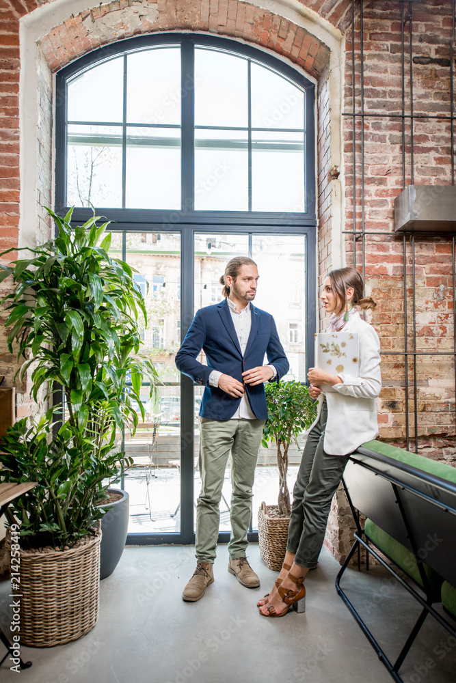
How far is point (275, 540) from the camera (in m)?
2.40
